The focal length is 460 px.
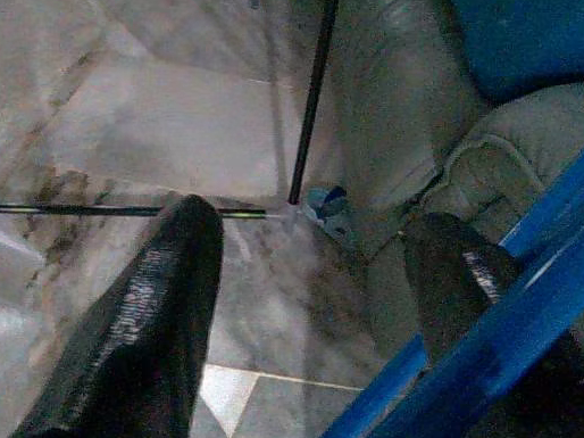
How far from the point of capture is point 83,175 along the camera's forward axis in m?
0.812

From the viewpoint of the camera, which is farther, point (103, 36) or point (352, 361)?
point (103, 36)

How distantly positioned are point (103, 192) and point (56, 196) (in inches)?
3.14

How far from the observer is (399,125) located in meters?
0.538

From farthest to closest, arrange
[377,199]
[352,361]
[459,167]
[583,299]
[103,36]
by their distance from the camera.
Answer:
[103,36], [352,361], [377,199], [459,167], [583,299]

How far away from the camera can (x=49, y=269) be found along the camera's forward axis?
2.490 ft

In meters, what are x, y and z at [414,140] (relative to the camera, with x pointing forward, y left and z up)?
(0.511, -0.135, 0.086)

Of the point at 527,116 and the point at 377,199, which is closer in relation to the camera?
the point at 527,116

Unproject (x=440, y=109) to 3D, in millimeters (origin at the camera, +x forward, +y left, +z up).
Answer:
(494, -158, 116)

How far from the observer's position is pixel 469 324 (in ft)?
0.234

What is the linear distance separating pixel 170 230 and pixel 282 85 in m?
0.924

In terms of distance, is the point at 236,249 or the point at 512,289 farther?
the point at 236,249

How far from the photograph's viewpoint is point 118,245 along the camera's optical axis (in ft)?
2.535

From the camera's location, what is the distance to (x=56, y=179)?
0.802 m

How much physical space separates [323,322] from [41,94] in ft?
2.211

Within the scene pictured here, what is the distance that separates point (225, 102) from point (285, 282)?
383 mm

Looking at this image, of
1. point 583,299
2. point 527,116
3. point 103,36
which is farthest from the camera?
point 103,36

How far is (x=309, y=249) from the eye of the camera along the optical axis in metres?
0.822

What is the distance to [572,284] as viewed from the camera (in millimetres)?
62

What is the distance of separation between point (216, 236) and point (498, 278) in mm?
49

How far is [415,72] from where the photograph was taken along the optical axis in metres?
0.532

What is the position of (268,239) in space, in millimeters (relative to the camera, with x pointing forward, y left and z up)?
(816, 41, -36)

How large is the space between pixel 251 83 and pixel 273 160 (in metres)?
0.187
